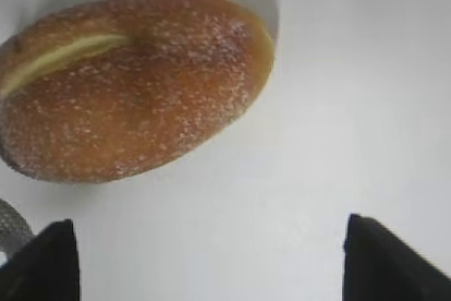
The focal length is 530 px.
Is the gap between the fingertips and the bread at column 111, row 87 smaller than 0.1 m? yes
